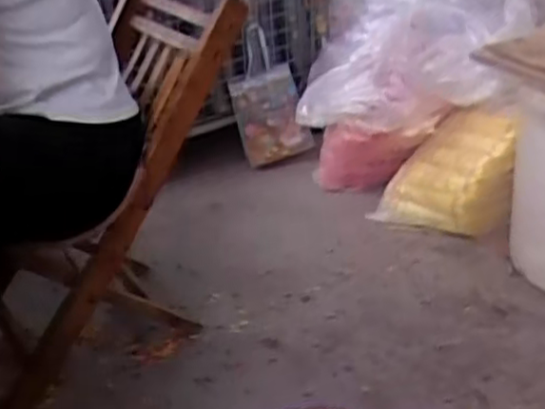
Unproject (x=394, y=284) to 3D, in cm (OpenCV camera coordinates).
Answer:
(24.1, 15.9, 143.4)

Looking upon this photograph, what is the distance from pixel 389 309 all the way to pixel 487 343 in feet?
0.612

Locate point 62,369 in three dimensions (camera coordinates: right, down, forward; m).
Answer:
(-0.360, 0.283, 1.222)

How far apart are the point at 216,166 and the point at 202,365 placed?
62.6 centimetres

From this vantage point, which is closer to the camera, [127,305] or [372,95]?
[127,305]

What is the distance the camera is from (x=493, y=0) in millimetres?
1705

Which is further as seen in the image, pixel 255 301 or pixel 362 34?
pixel 362 34

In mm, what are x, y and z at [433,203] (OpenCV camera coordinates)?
(344, -3, 1551)

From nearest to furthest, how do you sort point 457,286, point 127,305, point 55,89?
point 55,89 < point 127,305 < point 457,286

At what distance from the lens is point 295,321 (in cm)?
137.0

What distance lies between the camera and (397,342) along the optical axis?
1.320 meters

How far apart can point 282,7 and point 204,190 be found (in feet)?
1.593

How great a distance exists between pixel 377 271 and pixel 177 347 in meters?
0.433

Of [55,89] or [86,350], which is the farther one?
[86,350]

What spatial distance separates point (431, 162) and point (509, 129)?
0.204 meters

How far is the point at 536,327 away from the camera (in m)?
1.338

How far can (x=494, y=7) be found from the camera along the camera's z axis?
5.566ft

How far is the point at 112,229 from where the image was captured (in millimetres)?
1105

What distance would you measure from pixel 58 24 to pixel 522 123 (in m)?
0.847

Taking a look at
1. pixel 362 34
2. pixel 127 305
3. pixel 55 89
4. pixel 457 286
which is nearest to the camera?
pixel 55 89

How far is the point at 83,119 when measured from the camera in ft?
3.421

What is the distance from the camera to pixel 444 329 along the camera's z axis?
1.359 metres

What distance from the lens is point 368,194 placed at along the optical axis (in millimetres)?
1676
